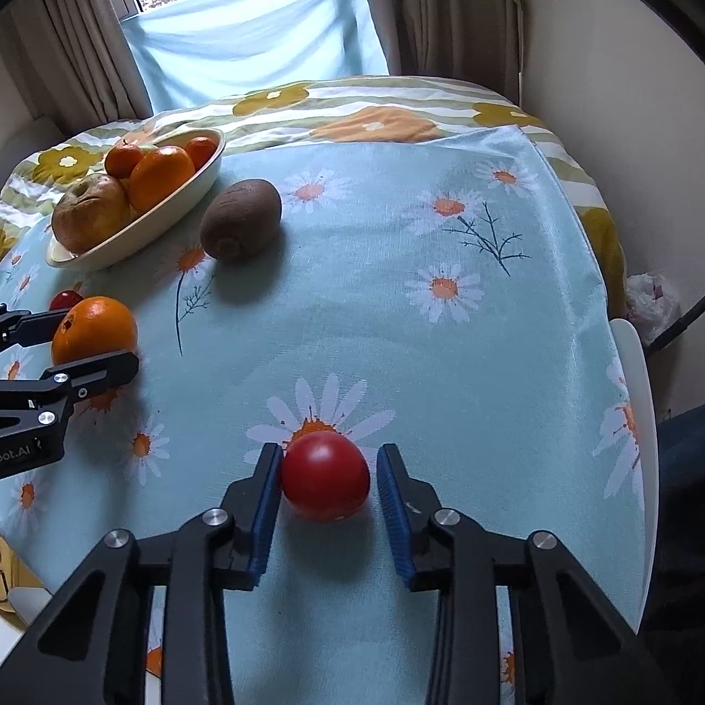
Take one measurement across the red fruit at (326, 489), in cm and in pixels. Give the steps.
Real size: about 3.2 cm
Edges: (316, 431), (333, 521)
Size in the image = sqrt((333 - 316)^2 + (521 - 431)^2) = 92 px
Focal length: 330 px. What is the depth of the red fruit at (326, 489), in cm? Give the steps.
Distance = focal length * real size / size in the image = 330 * 3.2 / 92 = 11.5 cm
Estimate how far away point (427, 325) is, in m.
0.152
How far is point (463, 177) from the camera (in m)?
0.205
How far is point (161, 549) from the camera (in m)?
0.069
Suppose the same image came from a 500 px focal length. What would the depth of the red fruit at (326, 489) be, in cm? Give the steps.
Distance = focal length * real size / size in the image = 500 * 3.2 / 92 = 17.4 cm
